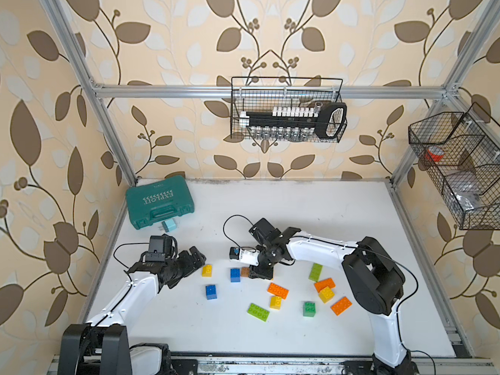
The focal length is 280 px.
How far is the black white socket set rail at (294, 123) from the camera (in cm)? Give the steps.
Edge pixels: (293, 106), (295, 140)
Physical span ≈ 11.0 cm
Span in the image = √((295 - 293)² + (140 - 106)²) = 34 px
Depth = focal length × physical span / span in the image = 280 × 11.0 / 34 = 90.6 cm
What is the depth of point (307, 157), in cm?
117.0
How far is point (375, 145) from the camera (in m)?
1.127
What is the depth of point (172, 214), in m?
1.077
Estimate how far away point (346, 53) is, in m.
0.856
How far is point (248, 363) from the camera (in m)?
0.782
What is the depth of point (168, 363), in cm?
68.6
